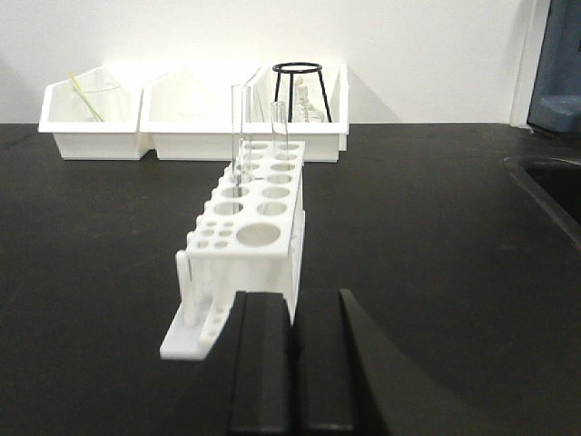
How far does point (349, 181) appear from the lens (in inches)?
24.82

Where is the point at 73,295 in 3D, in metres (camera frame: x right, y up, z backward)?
(-0.196, -0.085, -0.413)

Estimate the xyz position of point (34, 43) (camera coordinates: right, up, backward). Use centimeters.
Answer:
(-48.9, 30.5, -86.9)

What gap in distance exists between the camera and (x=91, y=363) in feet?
1.108

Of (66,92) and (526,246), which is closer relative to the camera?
(526,246)

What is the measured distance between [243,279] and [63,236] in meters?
0.287

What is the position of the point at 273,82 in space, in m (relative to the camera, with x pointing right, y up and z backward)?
(-0.030, 0.222, -0.831)

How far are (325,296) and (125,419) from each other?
0.248 meters

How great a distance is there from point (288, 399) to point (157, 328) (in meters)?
0.322

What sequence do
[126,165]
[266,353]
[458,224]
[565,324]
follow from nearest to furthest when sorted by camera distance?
[266,353] < [565,324] < [458,224] < [126,165]

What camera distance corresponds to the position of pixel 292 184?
15.16 inches

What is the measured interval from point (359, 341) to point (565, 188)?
685 mm

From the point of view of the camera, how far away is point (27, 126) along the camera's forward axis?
2.966 feet

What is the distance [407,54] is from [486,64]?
0.142m

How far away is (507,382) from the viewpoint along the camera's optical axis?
1.031 ft

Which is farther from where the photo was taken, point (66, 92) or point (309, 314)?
point (66, 92)

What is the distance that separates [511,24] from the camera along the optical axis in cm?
78.3

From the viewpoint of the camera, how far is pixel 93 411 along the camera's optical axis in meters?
0.301

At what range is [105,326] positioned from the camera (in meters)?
0.374

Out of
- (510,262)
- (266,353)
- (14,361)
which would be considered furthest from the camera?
(510,262)

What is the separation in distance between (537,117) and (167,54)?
685mm

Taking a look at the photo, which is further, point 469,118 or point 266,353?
point 469,118

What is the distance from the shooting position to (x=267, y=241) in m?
0.324
